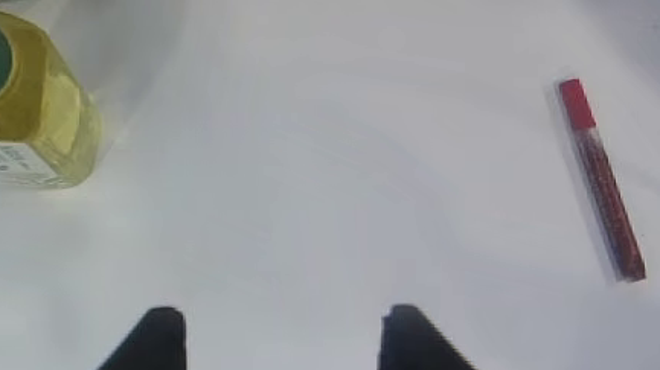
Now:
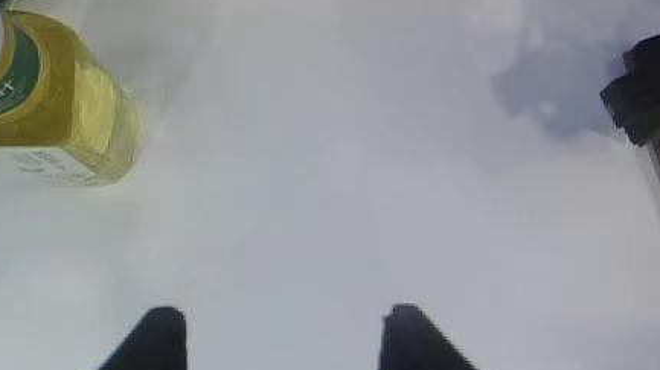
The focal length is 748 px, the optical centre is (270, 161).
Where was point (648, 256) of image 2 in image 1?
[579, 273]
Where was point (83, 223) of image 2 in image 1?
[41, 224]
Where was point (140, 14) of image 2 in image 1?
[108, 25]
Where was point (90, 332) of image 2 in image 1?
[44, 332]
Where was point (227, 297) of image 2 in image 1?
[181, 301]
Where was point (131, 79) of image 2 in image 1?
[96, 87]
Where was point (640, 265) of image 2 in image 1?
[572, 281]
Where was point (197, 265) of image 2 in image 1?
[153, 269]
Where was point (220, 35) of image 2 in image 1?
[184, 49]
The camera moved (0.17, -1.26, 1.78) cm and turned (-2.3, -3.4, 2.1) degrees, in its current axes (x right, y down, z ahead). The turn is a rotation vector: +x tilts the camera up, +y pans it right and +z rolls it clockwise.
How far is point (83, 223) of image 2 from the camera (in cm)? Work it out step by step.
In image 1: (41, 224)
Lens distortion: small
Corrected for the turn = (41, 224) rotated by (2.3, 3.4, -2.1) degrees = (91, 200)
Shift in y = 200 - 223 = -23 px
Pixels from centre = 200 - 161 = 39 px
Depth = (focal length * move down - pixels from centre * move ahead) / shift = (748 * (-1.26) - 39 * 1.78) / (-23) = (-942.48 - 69.42) / (-23) = -1011.9 / (-23) = 44.0 cm
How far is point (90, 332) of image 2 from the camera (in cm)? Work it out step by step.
In image 1: (44, 332)
Lens distortion: small
Corrected for the turn = (44, 332) rotated by (2.3, 3.4, -2.1) degrees = (99, 305)
Shift in y = 305 - 332 = -27 px
Pixels from centre = 305 - 161 = 144 px
Depth = (focal length * move down - pixels from centre * move ahead) / shift = (748 * (-1.26) - 144 * 1.78) / (-27) = (-942.48 - 256.32) / (-27) = -1198.8 / (-27) = 44.4 cm
